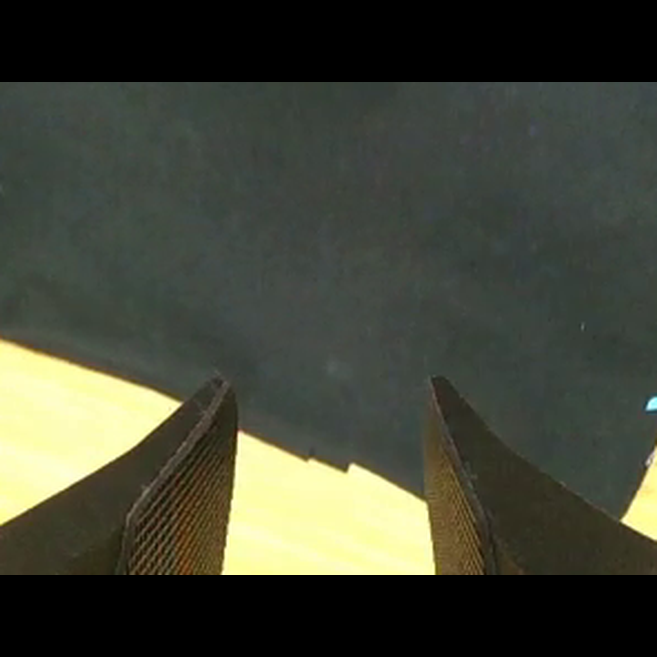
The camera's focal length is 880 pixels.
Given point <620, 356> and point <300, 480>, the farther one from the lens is point <300, 480>.
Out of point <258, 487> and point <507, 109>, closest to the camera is point <507, 109>.
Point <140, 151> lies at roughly 23.9 cm from the camera.
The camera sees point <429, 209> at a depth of 22.4 cm.
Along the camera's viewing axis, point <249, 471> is 27.9 cm out.
